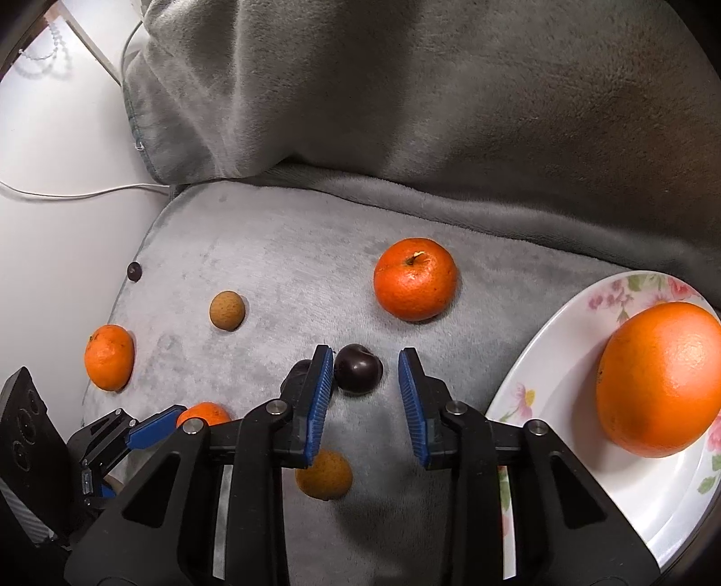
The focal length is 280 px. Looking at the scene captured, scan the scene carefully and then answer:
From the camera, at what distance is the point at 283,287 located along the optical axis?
0.178 metres

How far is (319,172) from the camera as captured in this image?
7.98 inches

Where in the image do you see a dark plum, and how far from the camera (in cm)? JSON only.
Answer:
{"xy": [358, 375], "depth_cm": 12.4}

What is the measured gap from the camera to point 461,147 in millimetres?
118

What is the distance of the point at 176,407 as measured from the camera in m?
0.147

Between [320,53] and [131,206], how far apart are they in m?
0.348

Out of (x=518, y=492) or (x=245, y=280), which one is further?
(x=245, y=280)

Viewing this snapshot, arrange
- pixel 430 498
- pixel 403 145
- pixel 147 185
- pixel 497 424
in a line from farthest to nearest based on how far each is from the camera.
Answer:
pixel 147 185
pixel 403 145
pixel 430 498
pixel 497 424

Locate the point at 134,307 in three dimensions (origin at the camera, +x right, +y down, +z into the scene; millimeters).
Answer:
(-269, 27, 246)

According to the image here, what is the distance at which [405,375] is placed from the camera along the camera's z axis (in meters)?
0.103

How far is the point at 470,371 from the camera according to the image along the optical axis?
12.1cm

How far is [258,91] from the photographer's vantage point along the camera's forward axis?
0.386 ft

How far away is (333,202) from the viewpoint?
0.197 m

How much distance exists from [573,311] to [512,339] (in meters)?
0.037

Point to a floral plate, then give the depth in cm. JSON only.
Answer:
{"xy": [554, 355], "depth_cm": 9.0}

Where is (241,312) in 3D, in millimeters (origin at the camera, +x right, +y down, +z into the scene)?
(-81, 19, 174)

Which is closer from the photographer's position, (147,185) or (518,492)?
(518,492)

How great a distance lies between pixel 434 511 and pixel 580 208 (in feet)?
0.553

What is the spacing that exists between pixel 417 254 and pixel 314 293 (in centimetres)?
7.3
